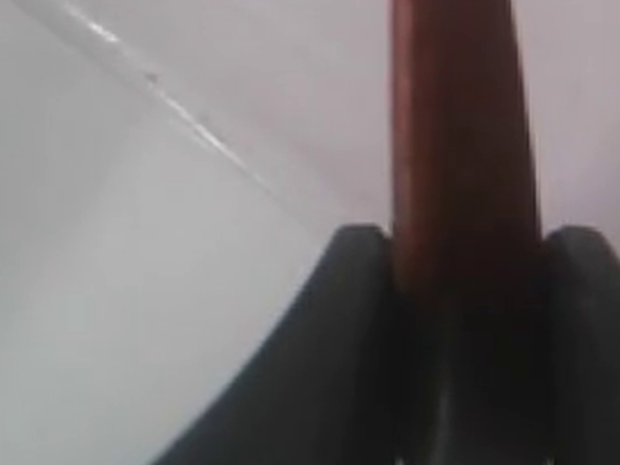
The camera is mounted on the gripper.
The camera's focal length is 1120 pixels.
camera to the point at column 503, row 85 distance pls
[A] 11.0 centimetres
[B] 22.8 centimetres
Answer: A
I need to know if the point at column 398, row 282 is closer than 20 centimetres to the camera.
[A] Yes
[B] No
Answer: A
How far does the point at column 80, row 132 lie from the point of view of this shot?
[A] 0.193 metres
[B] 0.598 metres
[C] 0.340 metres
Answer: A
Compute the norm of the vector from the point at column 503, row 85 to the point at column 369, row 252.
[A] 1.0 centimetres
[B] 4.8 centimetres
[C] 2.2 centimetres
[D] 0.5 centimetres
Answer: C
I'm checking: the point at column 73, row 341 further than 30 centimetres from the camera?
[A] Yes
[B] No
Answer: B
